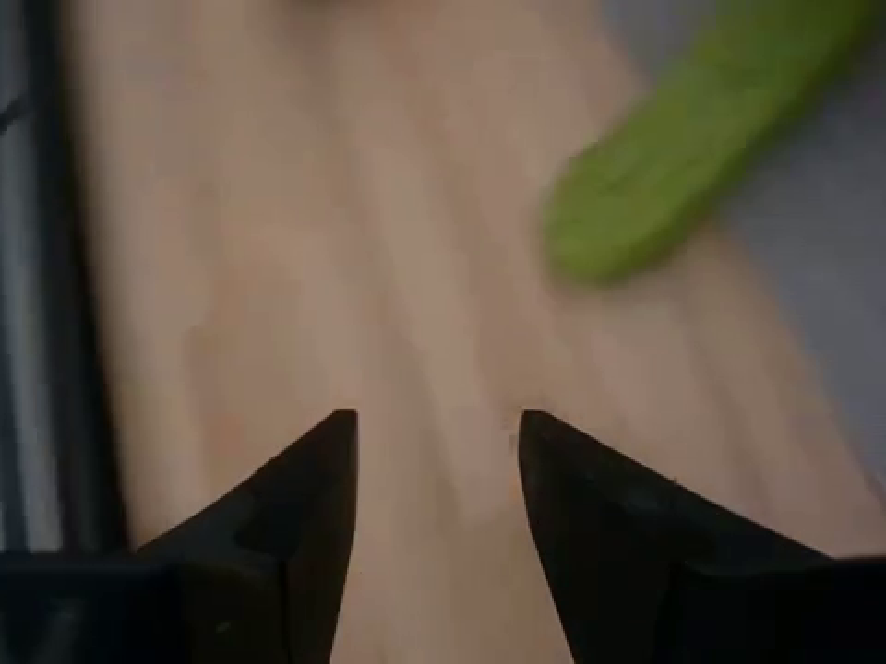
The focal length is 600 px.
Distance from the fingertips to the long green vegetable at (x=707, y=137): 12.2 cm.
